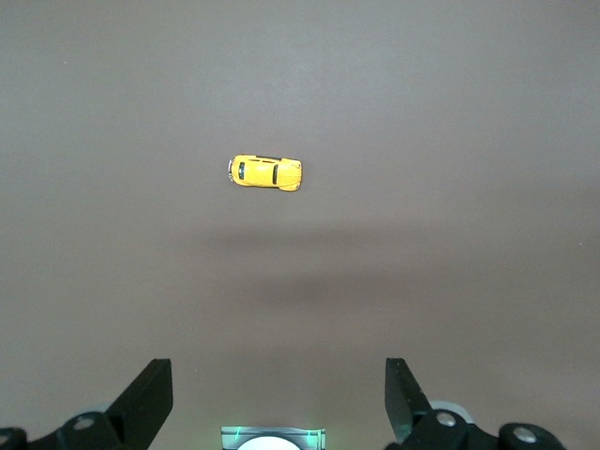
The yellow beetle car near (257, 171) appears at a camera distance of 0.527 m.
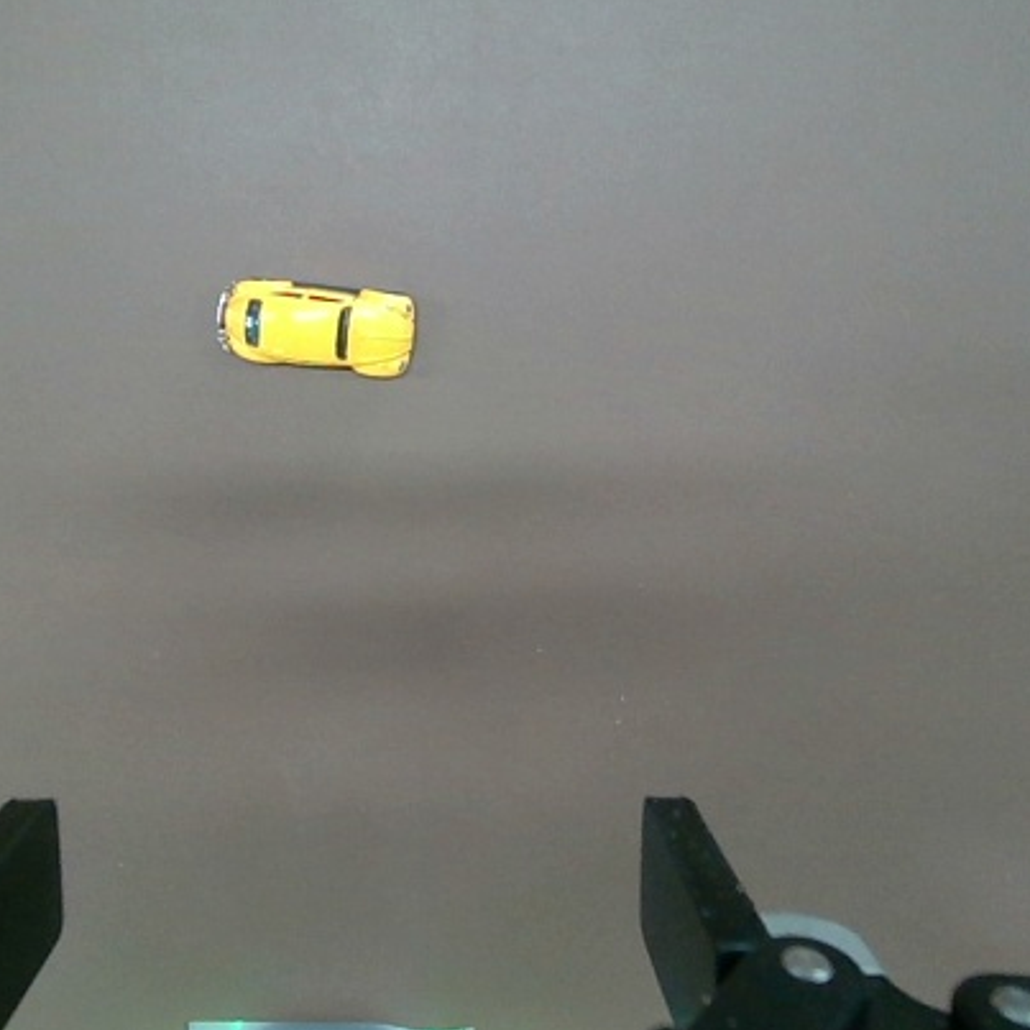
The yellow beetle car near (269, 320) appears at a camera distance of 0.535 m.
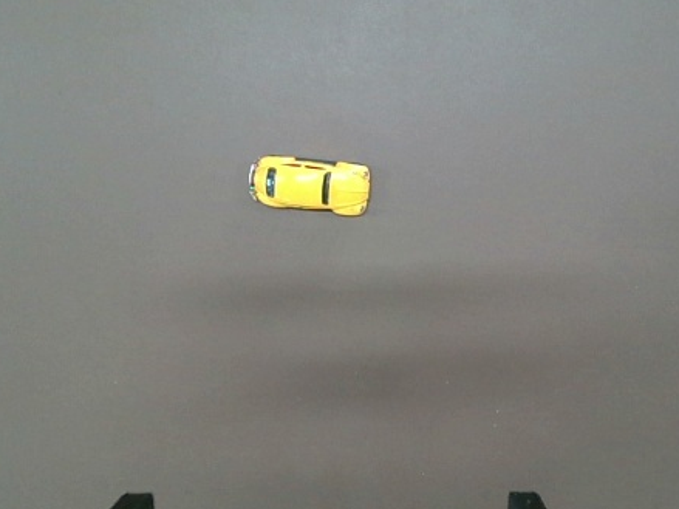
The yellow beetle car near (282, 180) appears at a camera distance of 0.527 m.
